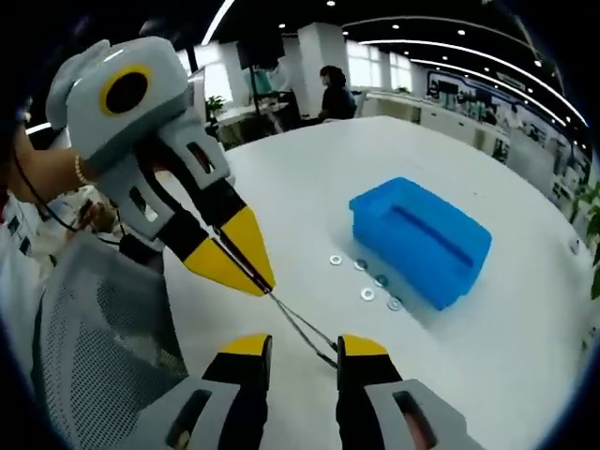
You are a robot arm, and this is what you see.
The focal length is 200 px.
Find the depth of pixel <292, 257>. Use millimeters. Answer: Depth: 249 millimeters.
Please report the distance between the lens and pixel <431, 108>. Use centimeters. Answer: That's 164.0 centimeters.
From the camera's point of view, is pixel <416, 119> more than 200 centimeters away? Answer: Yes
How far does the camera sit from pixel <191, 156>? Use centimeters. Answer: It's 9.3 centimeters away.
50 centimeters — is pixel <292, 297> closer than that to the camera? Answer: Yes
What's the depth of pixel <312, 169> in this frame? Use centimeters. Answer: Depth: 42.5 centimeters.
